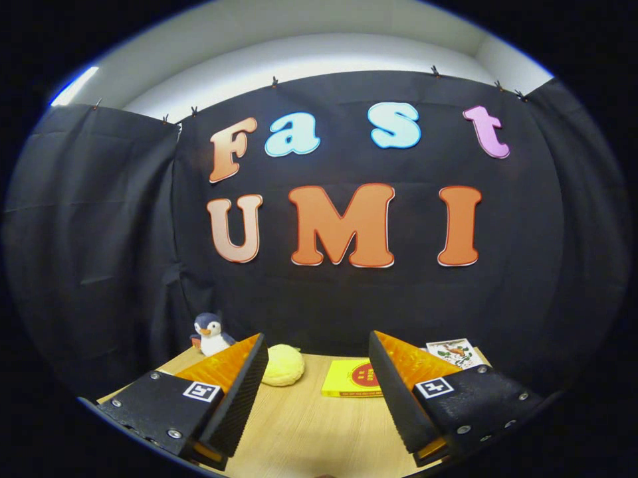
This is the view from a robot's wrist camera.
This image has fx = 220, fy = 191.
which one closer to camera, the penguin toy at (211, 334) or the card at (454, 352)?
card
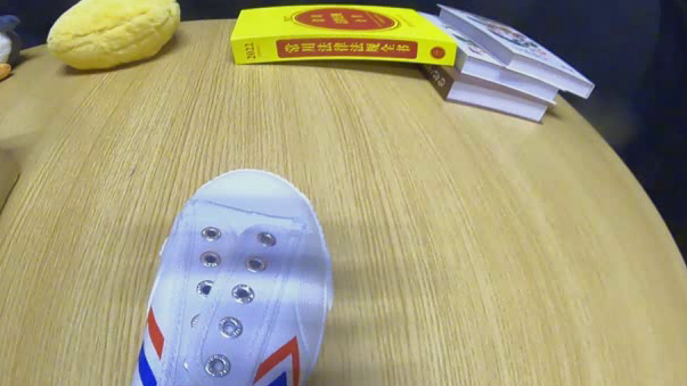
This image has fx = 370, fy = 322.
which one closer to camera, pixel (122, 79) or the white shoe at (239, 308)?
white shoe at (239, 308)
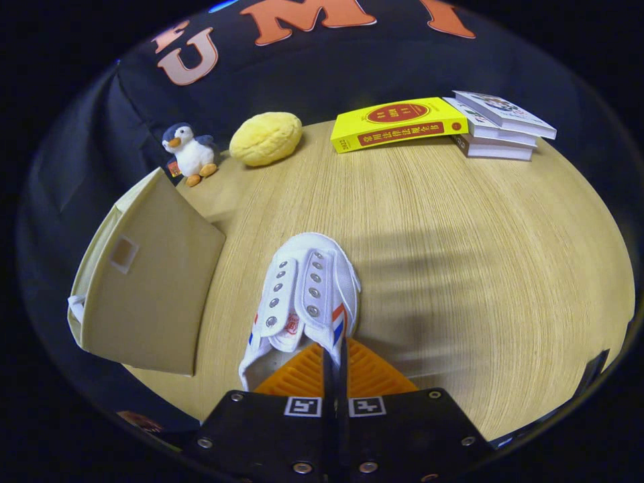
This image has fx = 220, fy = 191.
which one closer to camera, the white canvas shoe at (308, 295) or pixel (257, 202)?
white canvas shoe at (308, 295)
